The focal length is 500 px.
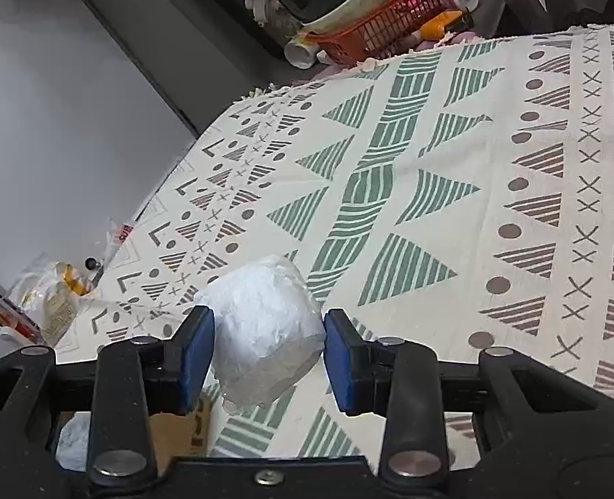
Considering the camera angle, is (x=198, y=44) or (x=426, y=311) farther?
(x=198, y=44)

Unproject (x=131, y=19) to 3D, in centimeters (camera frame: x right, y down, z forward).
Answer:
(-58.4, -76.4, 148.6)

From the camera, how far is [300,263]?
0.486 meters

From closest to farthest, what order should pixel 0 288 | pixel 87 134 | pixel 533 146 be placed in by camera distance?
pixel 533 146
pixel 0 288
pixel 87 134

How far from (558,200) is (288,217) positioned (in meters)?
0.284

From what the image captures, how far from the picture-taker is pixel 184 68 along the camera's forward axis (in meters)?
1.583

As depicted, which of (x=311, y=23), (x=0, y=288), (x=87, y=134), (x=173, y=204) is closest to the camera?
(x=311, y=23)

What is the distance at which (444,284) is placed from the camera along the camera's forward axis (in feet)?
1.196

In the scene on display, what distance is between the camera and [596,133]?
1.161 feet

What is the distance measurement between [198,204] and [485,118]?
0.391 m

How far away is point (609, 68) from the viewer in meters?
0.389

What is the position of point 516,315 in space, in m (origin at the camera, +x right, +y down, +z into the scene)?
(0.142, 0.047, 0.320)

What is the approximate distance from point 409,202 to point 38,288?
121.3 cm

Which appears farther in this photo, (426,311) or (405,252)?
(405,252)

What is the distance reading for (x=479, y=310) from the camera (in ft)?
1.108

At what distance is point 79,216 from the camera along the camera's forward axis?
153.3 cm

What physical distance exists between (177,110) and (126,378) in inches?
73.66

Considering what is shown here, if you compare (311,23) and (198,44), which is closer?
(311,23)

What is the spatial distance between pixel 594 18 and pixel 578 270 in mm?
733

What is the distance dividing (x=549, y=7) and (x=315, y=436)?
0.795 meters

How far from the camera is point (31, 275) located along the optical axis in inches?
52.13

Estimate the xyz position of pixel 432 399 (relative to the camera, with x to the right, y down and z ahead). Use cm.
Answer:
(2.1, 2.5, 7.9)

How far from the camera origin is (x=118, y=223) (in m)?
1.633
